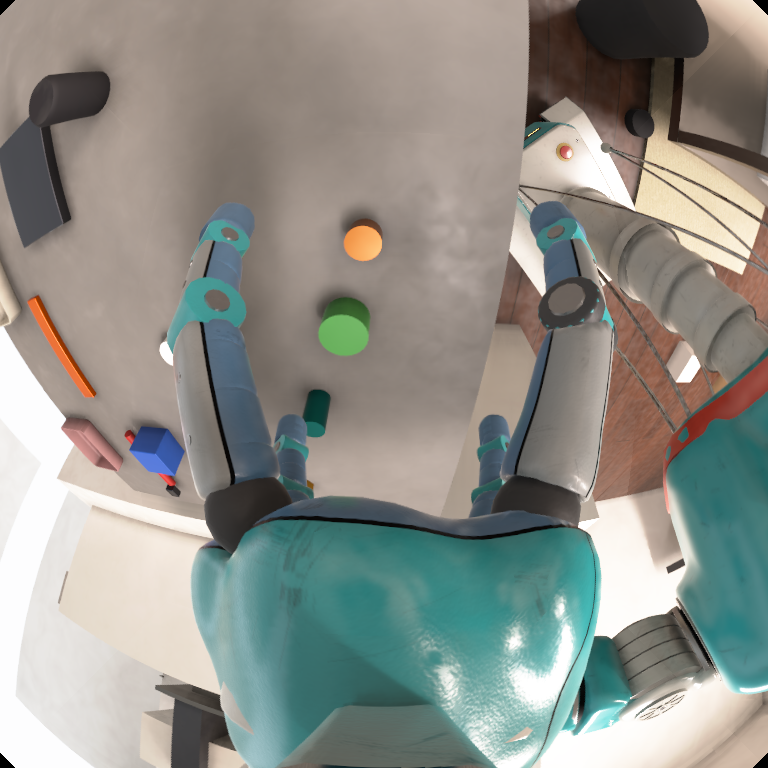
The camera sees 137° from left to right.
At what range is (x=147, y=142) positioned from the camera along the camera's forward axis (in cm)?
14.8

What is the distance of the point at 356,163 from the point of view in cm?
18.0

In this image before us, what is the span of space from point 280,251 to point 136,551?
3.214 feet

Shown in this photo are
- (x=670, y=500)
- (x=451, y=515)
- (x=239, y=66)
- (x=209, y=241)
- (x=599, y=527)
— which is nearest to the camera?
(x=209, y=241)

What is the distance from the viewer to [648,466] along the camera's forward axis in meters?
2.005

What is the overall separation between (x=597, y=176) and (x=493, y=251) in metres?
0.677

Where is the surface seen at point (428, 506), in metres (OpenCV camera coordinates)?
(0.078, 0.215, 0.532)

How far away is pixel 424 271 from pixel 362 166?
0.094 meters

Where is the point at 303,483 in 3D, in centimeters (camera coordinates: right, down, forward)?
(-3.3, 4.1, 12.5)

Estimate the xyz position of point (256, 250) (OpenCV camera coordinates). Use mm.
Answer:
(-101, -105, 225)

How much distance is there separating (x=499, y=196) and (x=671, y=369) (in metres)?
1.745

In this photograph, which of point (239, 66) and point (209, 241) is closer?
point (209, 241)

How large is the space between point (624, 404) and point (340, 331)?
185.8 centimetres

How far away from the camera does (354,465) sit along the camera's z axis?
43.6cm

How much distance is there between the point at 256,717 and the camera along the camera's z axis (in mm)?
22

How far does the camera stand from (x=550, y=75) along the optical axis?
1.698 feet

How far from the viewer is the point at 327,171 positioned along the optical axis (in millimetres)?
184

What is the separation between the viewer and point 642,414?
5.005ft

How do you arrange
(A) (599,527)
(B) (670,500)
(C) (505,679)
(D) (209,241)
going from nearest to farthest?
(C) (505,679), (D) (209,241), (B) (670,500), (A) (599,527)

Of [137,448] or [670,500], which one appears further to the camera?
[137,448]

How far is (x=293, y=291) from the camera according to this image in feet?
0.826

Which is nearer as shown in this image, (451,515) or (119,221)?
(119,221)

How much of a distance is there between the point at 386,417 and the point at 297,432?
0.216 m
